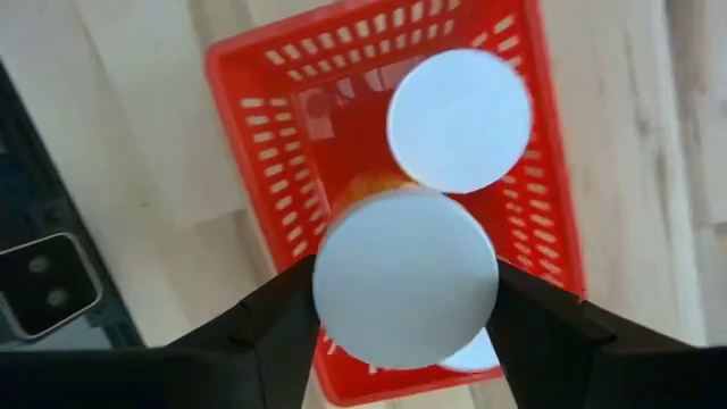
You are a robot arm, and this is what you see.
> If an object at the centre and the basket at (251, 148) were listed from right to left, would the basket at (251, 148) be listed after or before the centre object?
after
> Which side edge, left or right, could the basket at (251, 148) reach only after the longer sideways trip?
right
